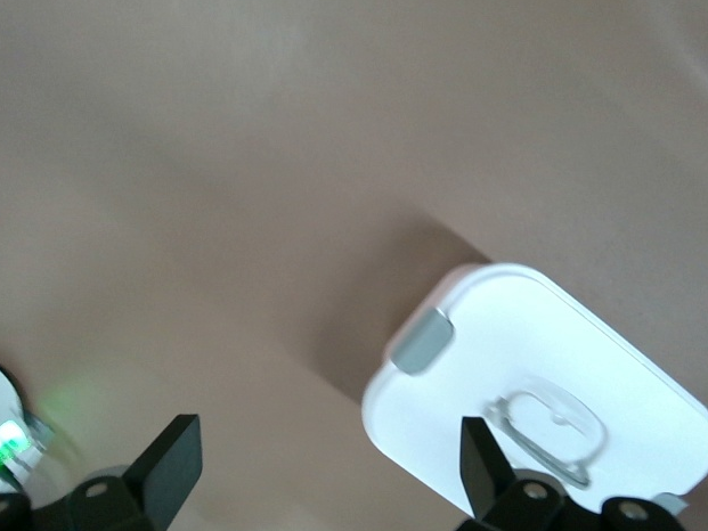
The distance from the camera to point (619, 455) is 43.4 centimetres.
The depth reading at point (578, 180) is 53.1 centimetres.
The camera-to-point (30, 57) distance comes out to 51.7 centimetres.
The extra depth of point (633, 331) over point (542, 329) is 15.7 centimetres.
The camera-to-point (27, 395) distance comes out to 60.8 centimetres.
